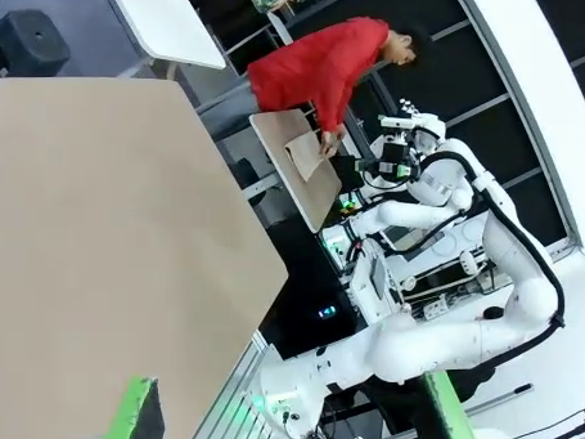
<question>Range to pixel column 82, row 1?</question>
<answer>2.204m</answer>
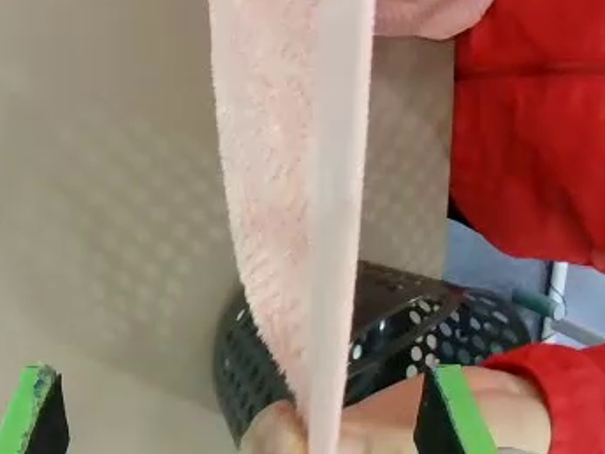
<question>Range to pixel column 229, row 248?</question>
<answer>0.558m</answer>
